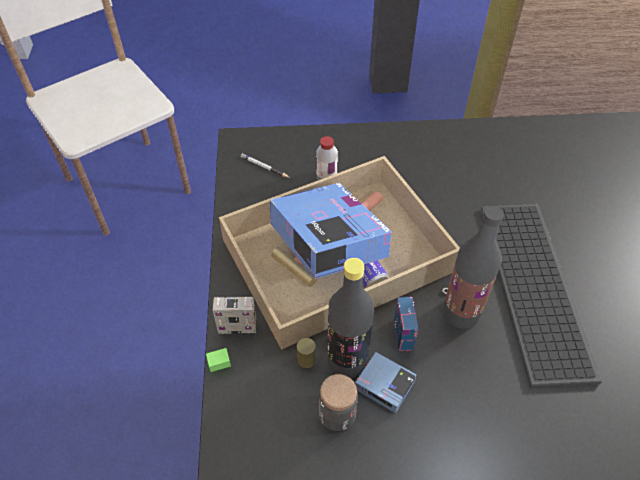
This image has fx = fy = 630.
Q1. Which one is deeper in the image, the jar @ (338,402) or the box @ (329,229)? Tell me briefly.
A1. I think the box.

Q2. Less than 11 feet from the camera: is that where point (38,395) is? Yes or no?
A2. Yes.

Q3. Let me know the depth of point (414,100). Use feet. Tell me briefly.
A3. Depth: 10.2 feet.

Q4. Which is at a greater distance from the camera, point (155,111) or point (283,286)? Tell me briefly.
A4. I think point (155,111).

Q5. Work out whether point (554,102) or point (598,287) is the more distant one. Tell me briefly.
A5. The more distant is point (554,102).

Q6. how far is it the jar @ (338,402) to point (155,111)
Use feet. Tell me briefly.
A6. Roughly 5.4 feet in a straight line.

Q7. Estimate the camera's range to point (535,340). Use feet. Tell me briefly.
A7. It's about 3.9 feet away.

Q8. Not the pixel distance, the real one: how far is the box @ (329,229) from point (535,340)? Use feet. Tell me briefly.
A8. It's about 1.5 feet.

